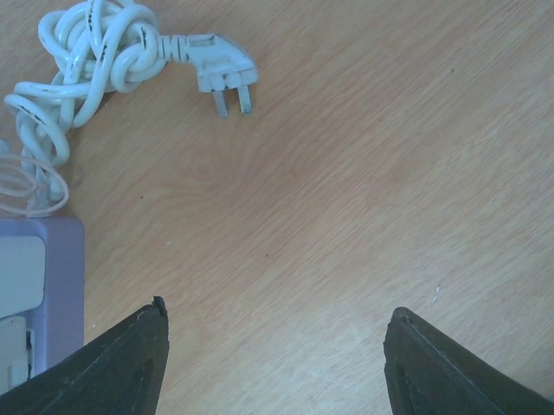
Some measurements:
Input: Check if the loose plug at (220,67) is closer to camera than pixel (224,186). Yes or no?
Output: Yes.
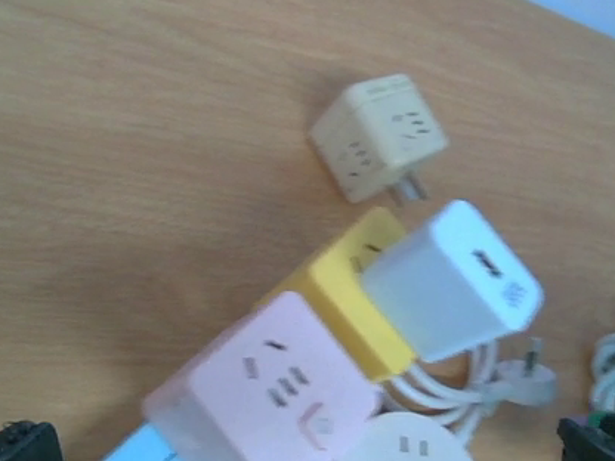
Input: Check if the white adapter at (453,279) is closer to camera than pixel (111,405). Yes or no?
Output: Yes.
